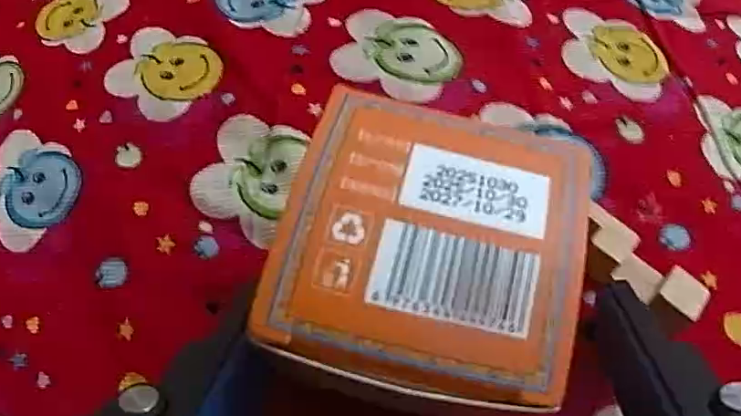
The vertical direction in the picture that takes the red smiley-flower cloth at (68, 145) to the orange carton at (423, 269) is down.
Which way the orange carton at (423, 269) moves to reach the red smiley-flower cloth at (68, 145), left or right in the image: left.
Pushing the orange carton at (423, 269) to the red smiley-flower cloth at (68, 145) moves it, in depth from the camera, farther
